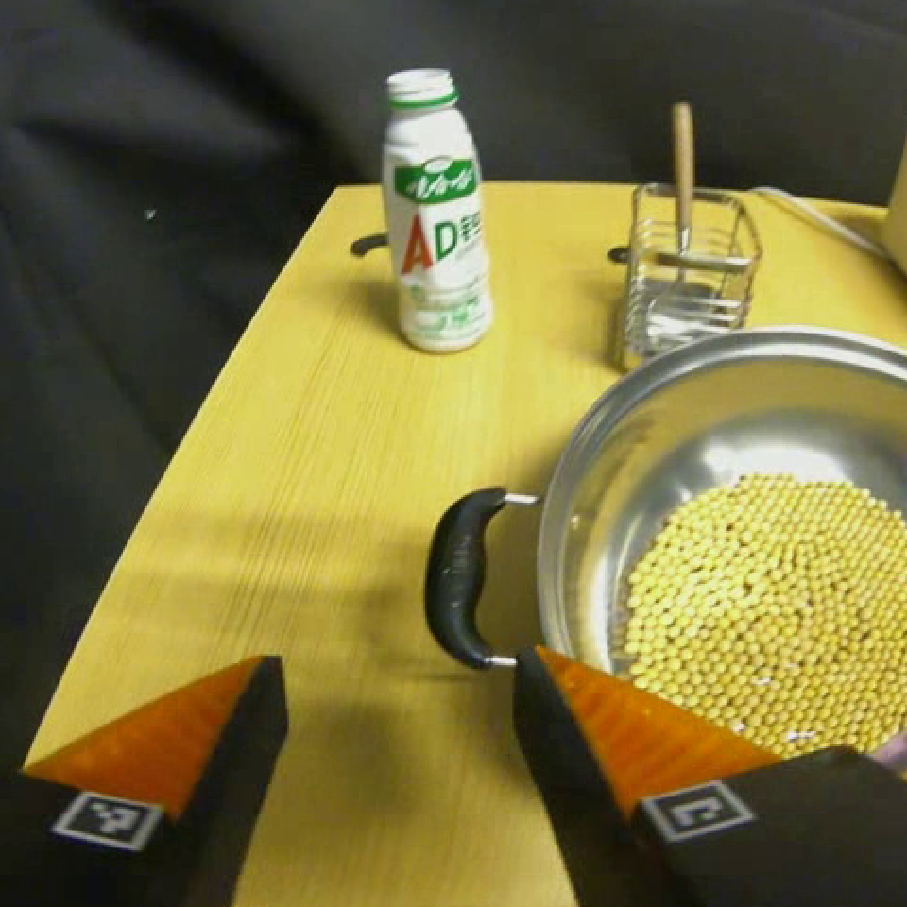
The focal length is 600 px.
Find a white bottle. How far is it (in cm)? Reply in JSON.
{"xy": [435, 210], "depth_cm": 32.4}
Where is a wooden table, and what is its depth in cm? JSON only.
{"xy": [333, 452], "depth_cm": 33.6}
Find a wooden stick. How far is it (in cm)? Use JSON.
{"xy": [684, 171], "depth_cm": 34.2}
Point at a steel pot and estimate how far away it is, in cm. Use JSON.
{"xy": [817, 433], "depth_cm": 28.3}
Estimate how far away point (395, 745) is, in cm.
20.3
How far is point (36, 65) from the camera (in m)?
0.511
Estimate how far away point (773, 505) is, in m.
0.279
